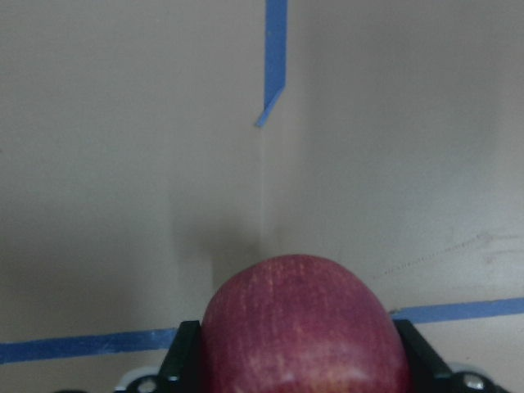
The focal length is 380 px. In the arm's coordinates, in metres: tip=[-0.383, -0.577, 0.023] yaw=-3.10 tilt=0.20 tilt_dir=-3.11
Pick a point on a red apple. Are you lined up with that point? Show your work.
Red apple: pixel (293, 325)
Where the gripper would land: (278, 308)
Offset right in the image: about -0.010 m (as if seen from straight overhead; perspective puts the point's pixel right of the landing spot)
Offset up in the image: about 0.022 m (as if seen from straight overhead; perspective puts the point's pixel below the landing spot)
Image right, in the arm's axes = (cos(yaw), sin(yaw)) = (cos(-3.10), sin(-3.10)) = (-0.999, -0.042)
Image up, in the arm's axes = (-sin(yaw), cos(yaw)) = (0.042, -0.999)
Move = offset right * image right + offset up * image up = -0.010 * (-0.999, -0.042) + 0.022 * (0.042, -0.999) = (0.011, -0.022) m
Target = tip + move = (-0.383, -0.577) + (0.011, -0.022) = (-0.372, -0.599) m
Distance to move = sqrt(0.011^2 + (-0.022)^2) = 0.025 m
Lined up (within 0.02 m)? 0.025 >= 0.02, so no
